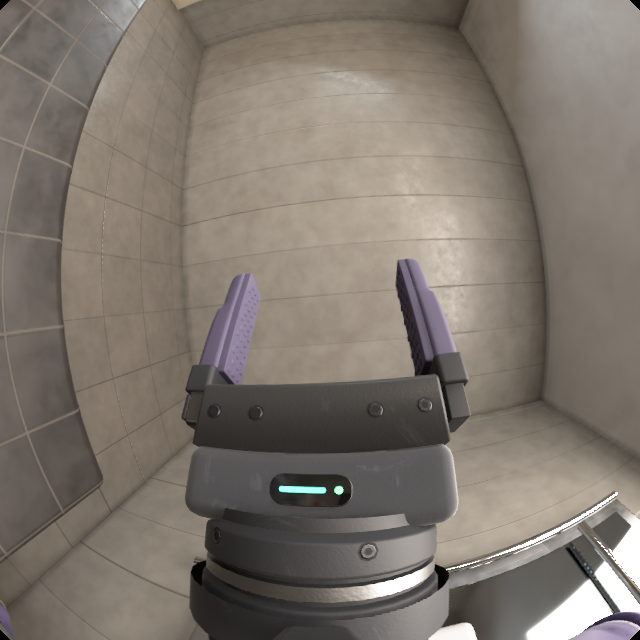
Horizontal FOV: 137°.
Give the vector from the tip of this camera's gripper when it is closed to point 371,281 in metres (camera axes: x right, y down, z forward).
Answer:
(0.308, -0.212, 1.460)

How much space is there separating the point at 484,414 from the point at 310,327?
4.474 feet

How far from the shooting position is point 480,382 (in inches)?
61.59

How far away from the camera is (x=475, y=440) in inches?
50.29

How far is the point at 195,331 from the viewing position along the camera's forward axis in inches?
68.14

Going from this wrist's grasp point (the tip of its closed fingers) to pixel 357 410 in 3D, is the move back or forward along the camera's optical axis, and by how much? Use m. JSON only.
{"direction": "back", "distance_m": 0.064}

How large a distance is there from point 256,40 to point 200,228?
2019 mm

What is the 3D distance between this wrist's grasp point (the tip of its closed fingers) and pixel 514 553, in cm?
97.7

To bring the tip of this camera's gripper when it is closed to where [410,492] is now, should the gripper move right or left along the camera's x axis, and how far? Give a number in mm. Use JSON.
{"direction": "right", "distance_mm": 18}

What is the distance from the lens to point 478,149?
1426 mm

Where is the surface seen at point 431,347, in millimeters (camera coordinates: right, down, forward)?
(38, 9, 86)

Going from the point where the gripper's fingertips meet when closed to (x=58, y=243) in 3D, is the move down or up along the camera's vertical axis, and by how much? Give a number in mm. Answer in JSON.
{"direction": "up", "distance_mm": 59}

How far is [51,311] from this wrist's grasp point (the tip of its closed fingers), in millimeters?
272

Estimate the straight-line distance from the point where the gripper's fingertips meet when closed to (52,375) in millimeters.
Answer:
277

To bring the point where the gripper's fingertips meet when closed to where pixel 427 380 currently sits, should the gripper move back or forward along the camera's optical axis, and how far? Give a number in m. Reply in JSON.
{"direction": "back", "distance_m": 0.062}

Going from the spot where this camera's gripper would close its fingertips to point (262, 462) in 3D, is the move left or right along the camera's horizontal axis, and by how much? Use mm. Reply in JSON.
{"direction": "left", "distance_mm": 16}

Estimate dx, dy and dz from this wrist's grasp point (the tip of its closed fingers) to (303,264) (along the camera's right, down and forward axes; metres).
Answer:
(-0.104, -0.320, 1.492)

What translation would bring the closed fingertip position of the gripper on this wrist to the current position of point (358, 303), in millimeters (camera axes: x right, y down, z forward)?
(230, -79, 1479)

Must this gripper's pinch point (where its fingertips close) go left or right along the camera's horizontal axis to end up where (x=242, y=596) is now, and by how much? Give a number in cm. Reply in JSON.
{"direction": "left", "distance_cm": 1.7}

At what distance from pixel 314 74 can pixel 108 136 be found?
5.165ft
